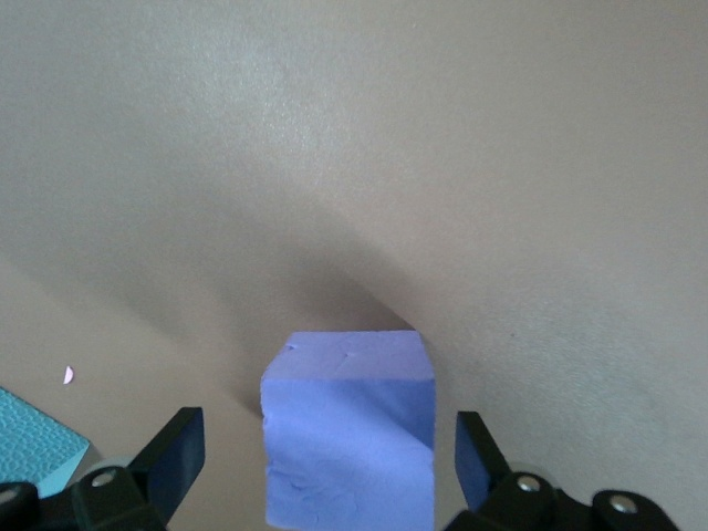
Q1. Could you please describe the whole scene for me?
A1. A bluish-purple block stands on a plain greyish-beige surface, between the two black fingers of a gripper. Part of a textured turquoise object shows at the left edge, with a tiny pale fragment lying near it. Soft shadows stretch across the surface behind the block.

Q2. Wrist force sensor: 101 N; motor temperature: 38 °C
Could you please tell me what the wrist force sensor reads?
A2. The wrist force sensor reads 101 N.

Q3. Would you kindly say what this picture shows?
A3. It shows a robot gripper's black fingers on either side of a bluish-purple block on a plain greyish-beige surface.

Q4. Under 2 in from my fingertips to the purple block @ [349, 425]? Return a boolean.
A4. true

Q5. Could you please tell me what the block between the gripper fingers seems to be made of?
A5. It seems to be made of foam.

